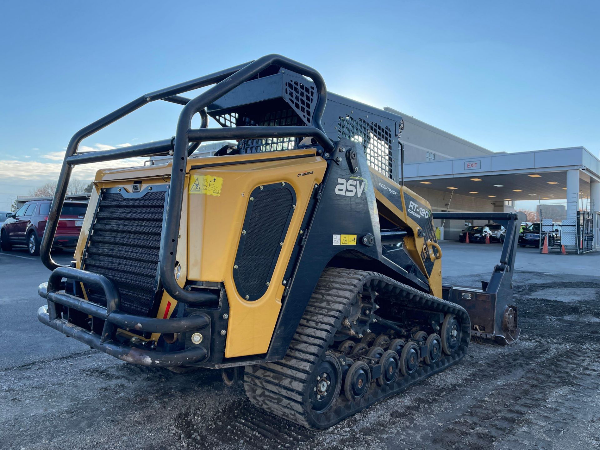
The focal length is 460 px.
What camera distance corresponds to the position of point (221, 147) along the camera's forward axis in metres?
3.83

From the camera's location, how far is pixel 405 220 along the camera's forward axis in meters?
4.30

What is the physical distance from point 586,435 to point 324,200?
2.41m

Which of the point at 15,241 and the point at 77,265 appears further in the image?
the point at 15,241

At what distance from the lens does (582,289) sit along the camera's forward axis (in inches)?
393

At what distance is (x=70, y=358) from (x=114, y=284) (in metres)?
2.30

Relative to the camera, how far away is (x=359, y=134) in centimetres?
403

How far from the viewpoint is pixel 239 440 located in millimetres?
2873

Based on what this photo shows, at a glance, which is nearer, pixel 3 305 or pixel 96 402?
pixel 96 402

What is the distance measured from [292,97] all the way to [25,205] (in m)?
14.7

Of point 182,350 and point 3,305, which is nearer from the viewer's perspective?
point 182,350

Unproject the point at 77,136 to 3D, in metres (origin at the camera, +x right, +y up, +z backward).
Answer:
(-1.67, 0.66, -3.43)

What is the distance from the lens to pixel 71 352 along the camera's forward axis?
478cm

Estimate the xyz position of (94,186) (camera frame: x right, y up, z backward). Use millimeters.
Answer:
(-1602, 304, -3562)

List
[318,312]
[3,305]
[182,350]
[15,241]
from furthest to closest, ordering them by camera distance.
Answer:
[15,241] → [3,305] → [318,312] → [182,350]

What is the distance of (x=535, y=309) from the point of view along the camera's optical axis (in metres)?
7.68

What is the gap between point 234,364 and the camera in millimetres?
2631

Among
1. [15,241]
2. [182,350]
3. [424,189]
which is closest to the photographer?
[182,350]

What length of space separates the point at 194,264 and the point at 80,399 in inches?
73.2

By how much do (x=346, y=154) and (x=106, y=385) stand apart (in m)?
2.75

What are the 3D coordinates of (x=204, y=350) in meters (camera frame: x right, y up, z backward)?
(-0.53, -0.69, -2.52)

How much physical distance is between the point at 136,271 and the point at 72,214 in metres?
11.4

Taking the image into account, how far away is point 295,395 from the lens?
2758 mm
